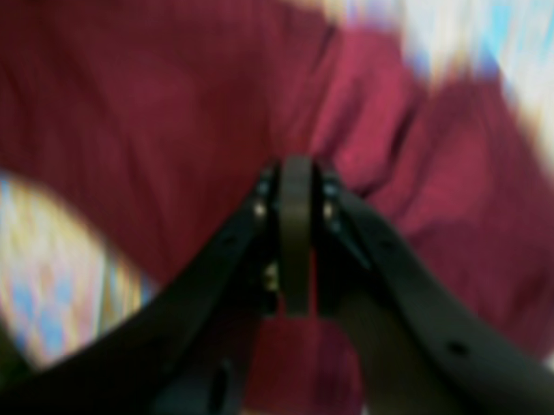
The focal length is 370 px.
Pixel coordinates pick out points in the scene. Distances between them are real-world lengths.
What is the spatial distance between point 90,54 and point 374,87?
0.233 meters

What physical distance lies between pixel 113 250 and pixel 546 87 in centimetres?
31.4

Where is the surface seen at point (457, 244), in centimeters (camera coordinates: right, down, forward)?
(11.6, 2.4, 23.2)

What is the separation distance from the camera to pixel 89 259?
280 mm

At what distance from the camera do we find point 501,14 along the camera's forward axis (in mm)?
251

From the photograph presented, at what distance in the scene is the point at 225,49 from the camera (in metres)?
0.305

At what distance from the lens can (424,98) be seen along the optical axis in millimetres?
253

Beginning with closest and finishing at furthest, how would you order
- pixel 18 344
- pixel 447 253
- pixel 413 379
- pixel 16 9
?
pixel 413 379 → pixel 447 253 → pixel 18 344 → pixel 16 9

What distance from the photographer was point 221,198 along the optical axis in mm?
272

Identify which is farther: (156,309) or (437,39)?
(437,39)

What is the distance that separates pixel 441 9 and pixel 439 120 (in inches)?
3.44

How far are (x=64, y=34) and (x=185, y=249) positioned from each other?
22.1 centimetres

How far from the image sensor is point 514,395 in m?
0.045

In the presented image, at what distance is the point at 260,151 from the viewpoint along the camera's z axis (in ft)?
0.914

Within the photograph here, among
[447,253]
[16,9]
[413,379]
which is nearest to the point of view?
[413,379]

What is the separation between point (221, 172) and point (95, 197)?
9.6 centimetres

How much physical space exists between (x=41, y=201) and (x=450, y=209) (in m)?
0.304

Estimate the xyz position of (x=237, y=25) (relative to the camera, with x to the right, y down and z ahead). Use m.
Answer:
(-0.031, -0.148, 0.307)

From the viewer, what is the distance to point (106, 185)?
0.288 m

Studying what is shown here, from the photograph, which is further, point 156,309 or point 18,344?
point 18,344

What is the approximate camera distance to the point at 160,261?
26.6 centimetres

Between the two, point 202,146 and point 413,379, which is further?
point 202,146

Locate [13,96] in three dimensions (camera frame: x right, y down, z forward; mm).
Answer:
(-218, -93, 326)
